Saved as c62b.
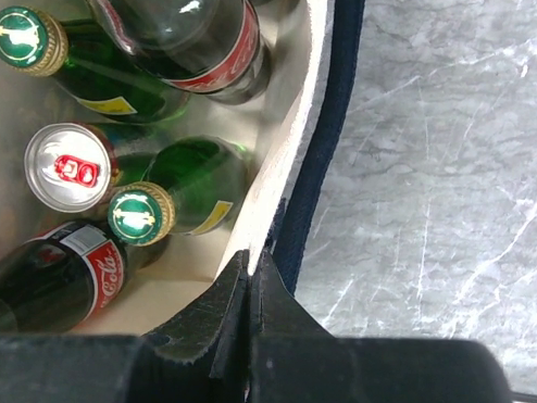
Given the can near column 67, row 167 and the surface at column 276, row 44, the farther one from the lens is the surface at column 276, row 44.
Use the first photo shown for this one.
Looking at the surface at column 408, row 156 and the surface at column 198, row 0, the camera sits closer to the surface at column 198, row 0.
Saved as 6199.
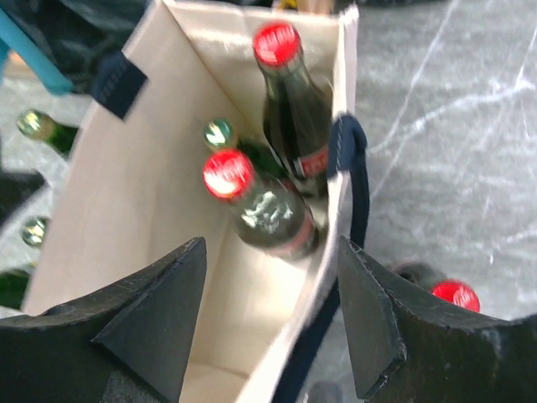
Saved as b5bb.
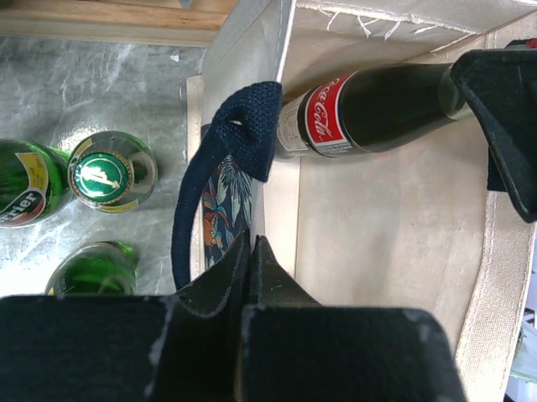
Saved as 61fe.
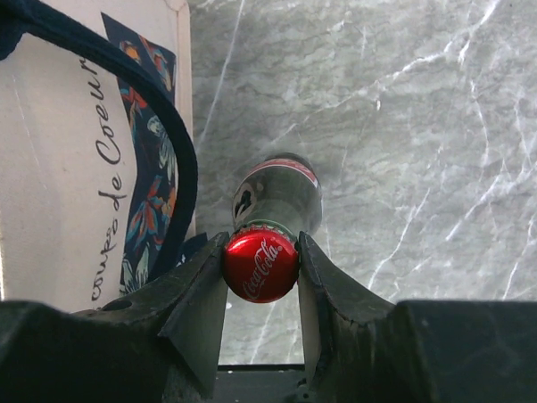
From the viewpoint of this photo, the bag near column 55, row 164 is 13.6 cm away.
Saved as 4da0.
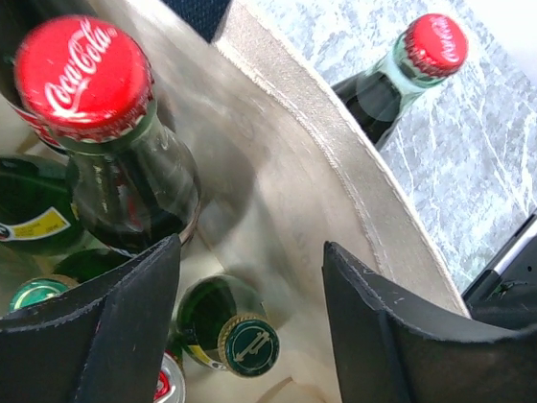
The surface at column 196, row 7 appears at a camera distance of 12.8 cm.
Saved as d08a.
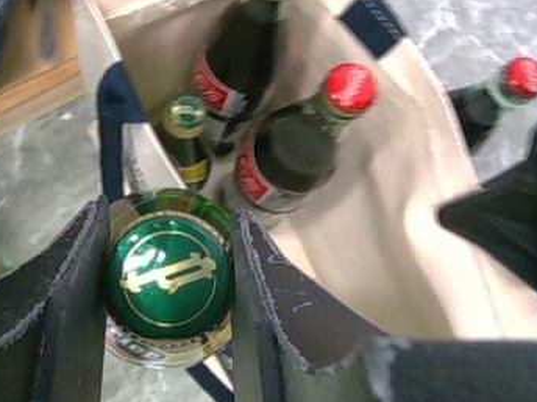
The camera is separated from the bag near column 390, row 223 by 44.0 cm.
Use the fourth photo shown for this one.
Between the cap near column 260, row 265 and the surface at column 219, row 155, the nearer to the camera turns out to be the cap near column 260, row 265.
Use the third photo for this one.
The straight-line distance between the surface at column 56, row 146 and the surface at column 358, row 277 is 31.7 cm.
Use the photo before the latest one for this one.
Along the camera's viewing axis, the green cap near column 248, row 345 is 16.7 cm out.
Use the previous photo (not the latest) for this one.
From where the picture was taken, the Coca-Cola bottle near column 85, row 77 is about 7.8 cm away.
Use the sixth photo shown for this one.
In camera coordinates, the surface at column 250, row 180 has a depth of 43.1 cm.
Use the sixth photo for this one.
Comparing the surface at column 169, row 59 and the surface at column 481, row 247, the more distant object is the surface at column 169, row 59.
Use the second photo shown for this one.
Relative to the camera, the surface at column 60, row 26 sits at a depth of 35.3 cm.
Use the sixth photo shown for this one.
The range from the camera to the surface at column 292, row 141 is 38.2 cm.
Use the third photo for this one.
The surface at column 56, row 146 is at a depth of 31.4 cm.
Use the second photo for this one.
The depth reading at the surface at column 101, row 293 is 9.0 cm.
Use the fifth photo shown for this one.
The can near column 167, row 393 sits 20.5 cm from the camera.
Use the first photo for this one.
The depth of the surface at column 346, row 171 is 36.4 cm.
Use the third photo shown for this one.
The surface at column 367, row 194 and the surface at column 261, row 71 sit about 19.1 cm from each other.
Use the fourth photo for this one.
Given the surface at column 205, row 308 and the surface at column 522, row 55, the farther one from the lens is the surface at column 522, row 55.
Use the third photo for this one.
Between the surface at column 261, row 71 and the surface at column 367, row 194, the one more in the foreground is the surface at column 261, row 71.
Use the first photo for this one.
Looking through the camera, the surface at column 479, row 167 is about 35.6 cm away.
